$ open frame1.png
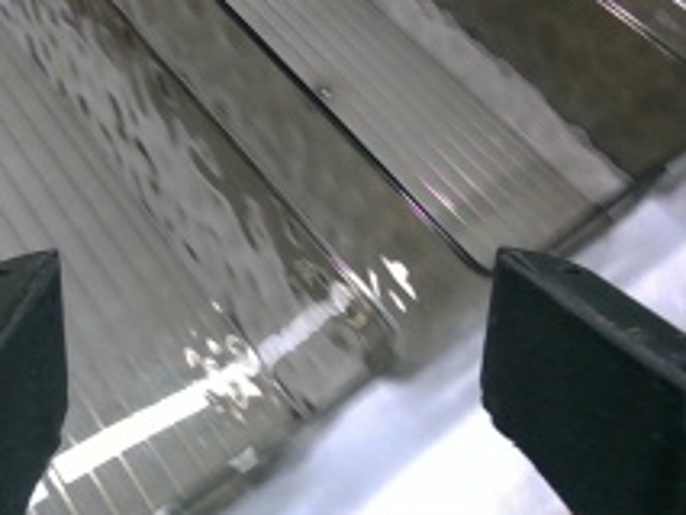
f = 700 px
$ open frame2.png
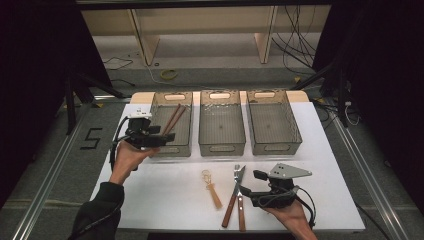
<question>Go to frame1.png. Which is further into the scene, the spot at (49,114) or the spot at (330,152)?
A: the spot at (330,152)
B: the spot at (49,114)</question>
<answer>B</answer>
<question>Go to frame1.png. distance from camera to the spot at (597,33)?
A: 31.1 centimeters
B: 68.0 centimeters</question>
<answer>A</answer>
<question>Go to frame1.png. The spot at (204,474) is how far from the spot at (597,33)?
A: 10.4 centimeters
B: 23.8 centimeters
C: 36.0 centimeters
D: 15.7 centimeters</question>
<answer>B</answer>
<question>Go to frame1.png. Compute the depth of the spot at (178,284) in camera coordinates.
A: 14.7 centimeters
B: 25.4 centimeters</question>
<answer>B</answer>
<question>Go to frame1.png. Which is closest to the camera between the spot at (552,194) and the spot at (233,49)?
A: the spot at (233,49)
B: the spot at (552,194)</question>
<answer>A</answer>
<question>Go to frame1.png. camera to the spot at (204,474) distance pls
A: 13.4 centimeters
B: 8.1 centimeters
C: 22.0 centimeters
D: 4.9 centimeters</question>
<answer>C</answer>
